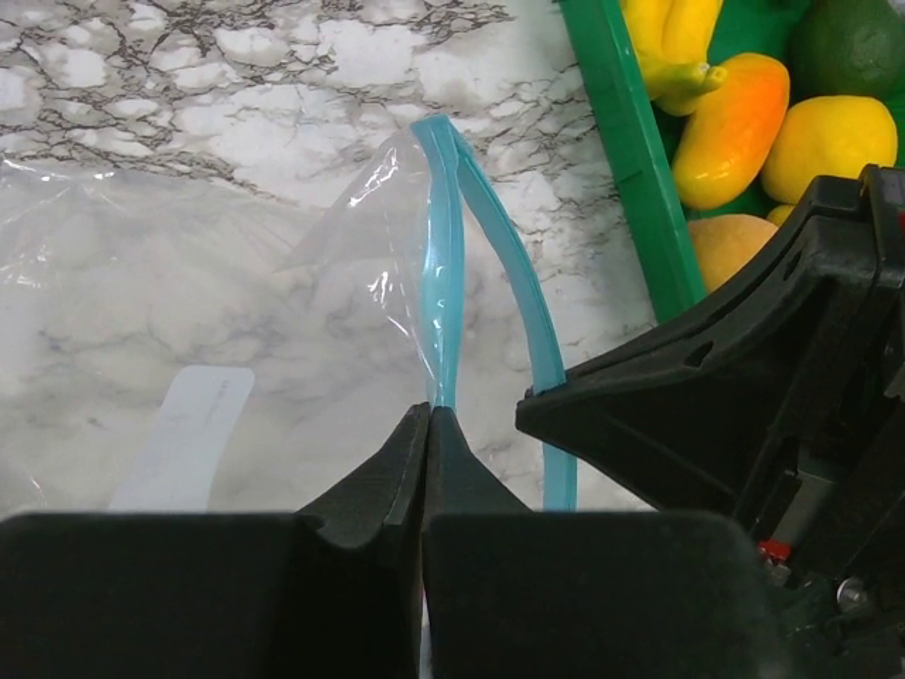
How wide is the food at (733, 126), so I know how far to open the claw (centimetres)? Round it. about 5 cm
Okay, and how long is the food at (733, 126) (centimetres)? Round it. about 11 cm
Depth to the food at (733, 126), please. Answer in centimetres. Round it. about 34 cm
How far into the scene is the green tray at (639, 135), counting from the camera (centimetres)? Round it. about 32 cm
What distance is there between the lemon at (830, 135) and the green tray at (639, 135) (centimetres)? Round it. about 13 cm
